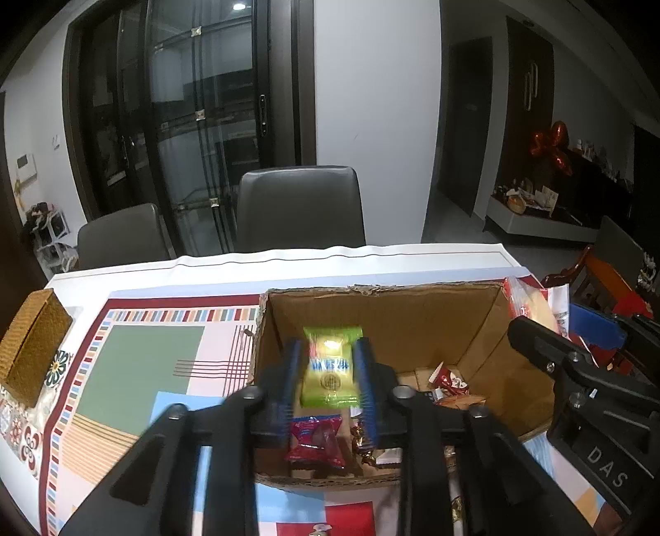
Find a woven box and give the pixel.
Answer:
(33, 346)

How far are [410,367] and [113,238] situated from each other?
2.659ft

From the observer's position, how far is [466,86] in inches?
76.36

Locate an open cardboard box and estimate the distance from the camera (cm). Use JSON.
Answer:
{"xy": [371, 313], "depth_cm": 22.3}

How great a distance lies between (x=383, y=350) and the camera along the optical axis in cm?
26.0

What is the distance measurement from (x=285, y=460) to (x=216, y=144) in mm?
1361

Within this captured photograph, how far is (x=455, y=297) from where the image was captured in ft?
0.71

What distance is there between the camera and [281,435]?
0.07 m

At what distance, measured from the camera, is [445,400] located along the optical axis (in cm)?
22.3

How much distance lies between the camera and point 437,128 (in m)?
1.00

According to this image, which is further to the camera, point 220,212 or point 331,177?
point 220,212

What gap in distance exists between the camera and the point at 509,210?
1.71 meters

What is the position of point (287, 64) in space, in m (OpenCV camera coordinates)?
(-0.185, -1.007, 0.856)

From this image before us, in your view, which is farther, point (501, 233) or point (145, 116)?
point (501, 233)

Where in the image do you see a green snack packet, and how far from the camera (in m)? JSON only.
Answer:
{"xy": [330, 371], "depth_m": 0.109}

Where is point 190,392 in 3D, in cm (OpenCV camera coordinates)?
(-18.2, 14.8, 27.9)

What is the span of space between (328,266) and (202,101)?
3.807 ft

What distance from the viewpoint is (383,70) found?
818mm

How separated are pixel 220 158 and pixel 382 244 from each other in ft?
3.32

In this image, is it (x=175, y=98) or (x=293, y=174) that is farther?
(x=175, y=98)

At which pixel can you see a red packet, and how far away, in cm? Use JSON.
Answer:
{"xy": [316, 439], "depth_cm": 22.3}
